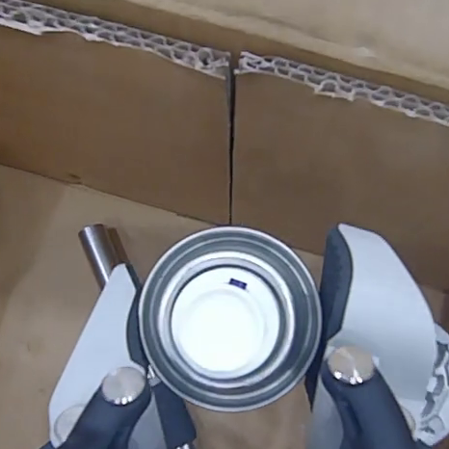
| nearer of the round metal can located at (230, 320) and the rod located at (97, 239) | the round metal can |
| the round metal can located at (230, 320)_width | 1.5 inches |
